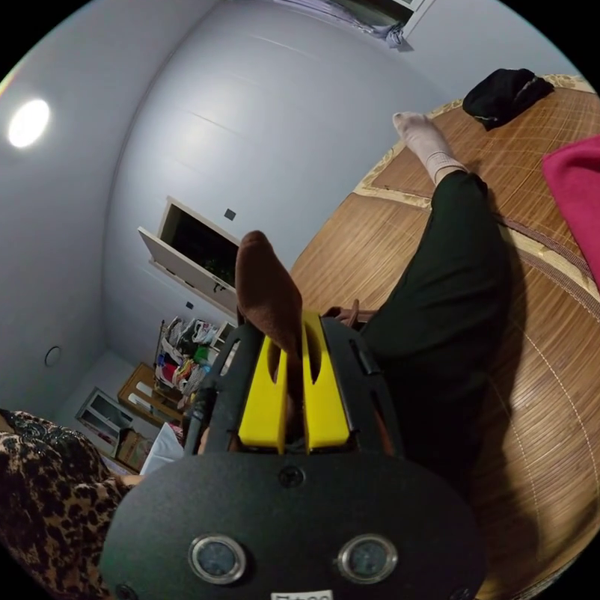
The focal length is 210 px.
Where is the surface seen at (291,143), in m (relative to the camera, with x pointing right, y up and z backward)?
(-0.093, 1.803, -2.043)

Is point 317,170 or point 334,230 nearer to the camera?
point 334,230

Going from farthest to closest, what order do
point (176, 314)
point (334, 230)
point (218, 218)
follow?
point (176, 314)
point (218, 218)
point (334, 230)

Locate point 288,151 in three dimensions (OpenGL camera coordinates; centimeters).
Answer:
(-12.9, 172.7, -210.5)

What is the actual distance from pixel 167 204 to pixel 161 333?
2685mm

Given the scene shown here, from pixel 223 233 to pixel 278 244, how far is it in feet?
2.685

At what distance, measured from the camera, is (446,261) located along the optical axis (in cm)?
22.3

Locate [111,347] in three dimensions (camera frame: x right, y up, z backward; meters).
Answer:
(-6.076, -1.366, -4.929)

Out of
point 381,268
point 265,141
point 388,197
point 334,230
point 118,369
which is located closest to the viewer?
point 381,268

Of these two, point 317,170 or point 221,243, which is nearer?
point 317,170

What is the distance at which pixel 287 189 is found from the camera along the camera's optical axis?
2.371 m

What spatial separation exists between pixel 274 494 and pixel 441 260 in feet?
0.938

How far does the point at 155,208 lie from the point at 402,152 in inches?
128.13

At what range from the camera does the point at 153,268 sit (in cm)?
318.6

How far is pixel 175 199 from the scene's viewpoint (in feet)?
8.281

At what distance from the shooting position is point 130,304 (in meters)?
3.733

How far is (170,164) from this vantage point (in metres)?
2.236

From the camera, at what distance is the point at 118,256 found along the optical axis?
3.102 meters

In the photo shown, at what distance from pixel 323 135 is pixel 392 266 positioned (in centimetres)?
222.9

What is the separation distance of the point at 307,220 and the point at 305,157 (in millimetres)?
775

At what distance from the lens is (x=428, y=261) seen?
247 mm

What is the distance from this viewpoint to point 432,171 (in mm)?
419
